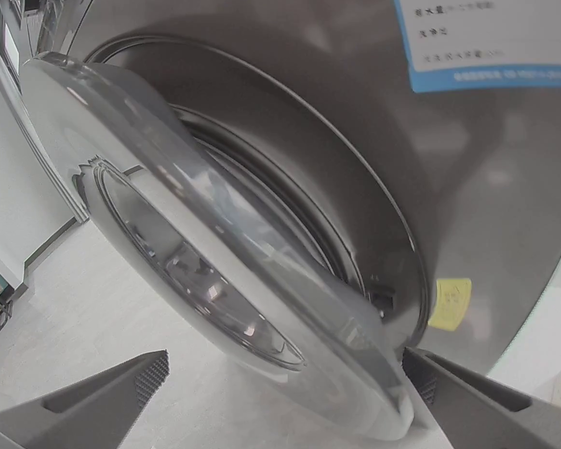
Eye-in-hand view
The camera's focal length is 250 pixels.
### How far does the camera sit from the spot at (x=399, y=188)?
10.2 centimeters.

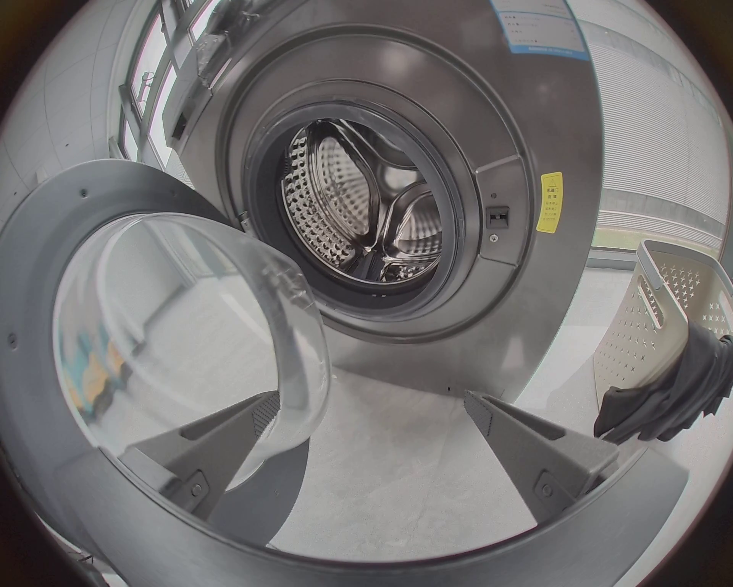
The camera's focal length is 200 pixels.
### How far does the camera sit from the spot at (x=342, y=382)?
60.6 centimeters.

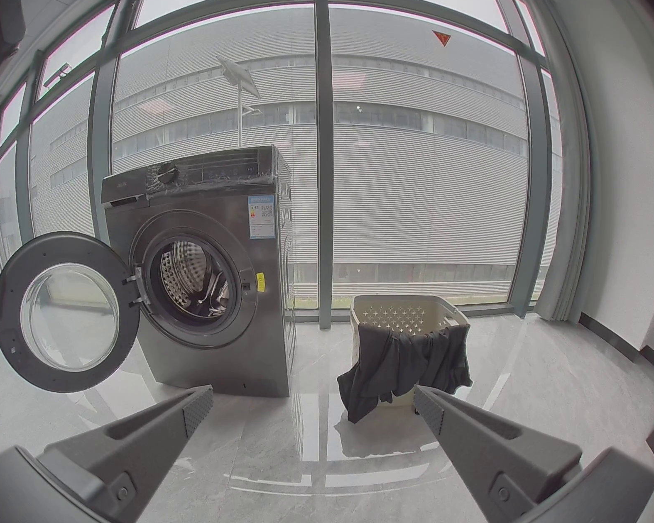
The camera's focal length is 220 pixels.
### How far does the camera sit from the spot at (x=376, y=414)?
65.0 centimeters.

